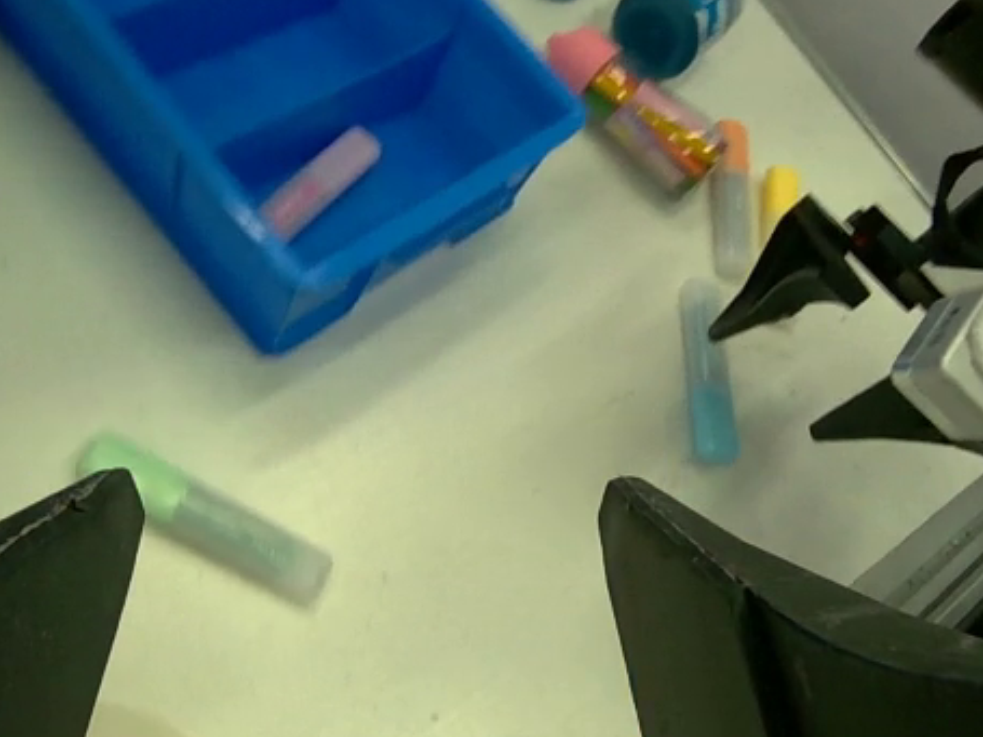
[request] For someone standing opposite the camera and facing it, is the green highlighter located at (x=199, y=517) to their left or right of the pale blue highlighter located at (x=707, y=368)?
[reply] right
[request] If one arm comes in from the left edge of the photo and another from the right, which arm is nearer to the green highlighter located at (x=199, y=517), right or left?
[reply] left
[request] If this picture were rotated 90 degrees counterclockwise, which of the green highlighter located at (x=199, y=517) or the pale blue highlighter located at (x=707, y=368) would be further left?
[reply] the pale blue highlighter
